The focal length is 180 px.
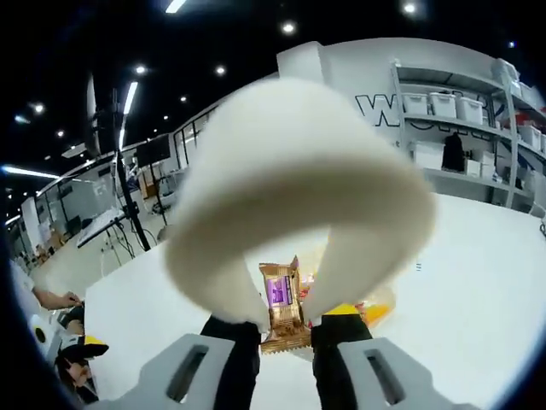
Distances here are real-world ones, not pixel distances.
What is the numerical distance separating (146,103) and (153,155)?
2318mm

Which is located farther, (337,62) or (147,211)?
(147,211)

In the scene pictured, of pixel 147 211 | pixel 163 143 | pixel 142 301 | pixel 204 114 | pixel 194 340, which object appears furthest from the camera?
pixel 204 114

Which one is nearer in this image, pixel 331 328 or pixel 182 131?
pixel 331 328

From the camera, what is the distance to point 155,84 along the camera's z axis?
223.8cm

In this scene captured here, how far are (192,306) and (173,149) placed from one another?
621.8 cm

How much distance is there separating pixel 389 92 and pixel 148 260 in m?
2.782

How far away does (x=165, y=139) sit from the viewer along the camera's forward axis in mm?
1997

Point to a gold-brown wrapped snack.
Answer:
(281, 307)

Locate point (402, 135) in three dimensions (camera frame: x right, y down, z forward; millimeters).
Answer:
(1197, -781, 1383)

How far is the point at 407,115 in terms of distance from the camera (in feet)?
4.090

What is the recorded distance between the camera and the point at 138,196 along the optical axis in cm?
347.8

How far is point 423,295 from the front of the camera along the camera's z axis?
0.730 ft

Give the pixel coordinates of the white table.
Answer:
[478, 289]

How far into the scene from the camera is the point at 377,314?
19.3 centimetres

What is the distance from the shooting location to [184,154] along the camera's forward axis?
16.573 feet

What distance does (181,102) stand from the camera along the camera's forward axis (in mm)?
3433

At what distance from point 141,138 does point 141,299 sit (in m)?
6.161

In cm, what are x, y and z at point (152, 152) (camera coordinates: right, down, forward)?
(-182.6, -86.0, 194.1)
